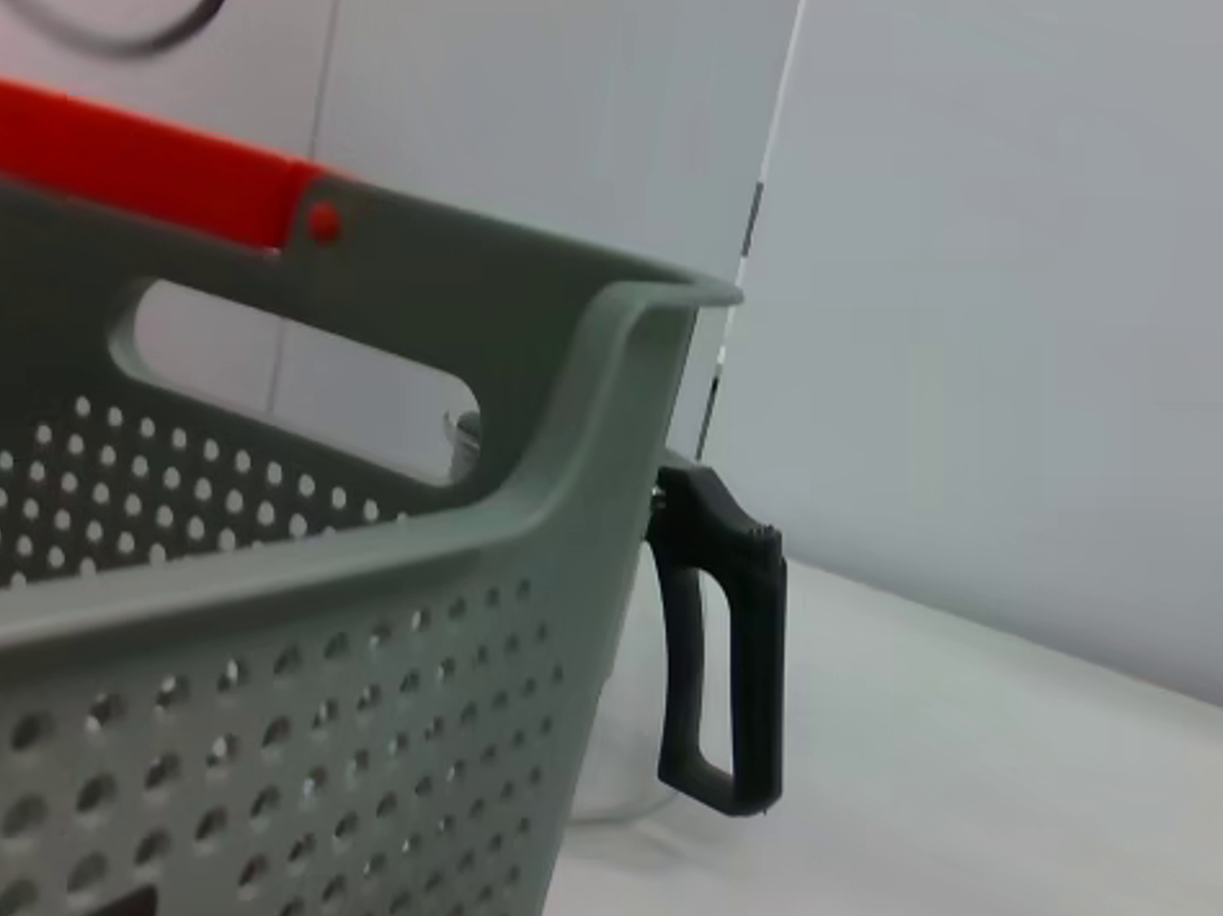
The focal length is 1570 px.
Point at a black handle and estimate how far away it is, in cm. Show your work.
Location: (703, 530)
Opposite edges: (717, 478), (717, 811)
Size in the image = 811 - 478 = 333 px
True size: about 10.4 cm
Distance = focal length * true size / size in the image = 1570 * 10.4 / 333 = 49.0 cm
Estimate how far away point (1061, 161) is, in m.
0.81
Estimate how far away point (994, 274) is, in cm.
83.4
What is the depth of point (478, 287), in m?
0.35
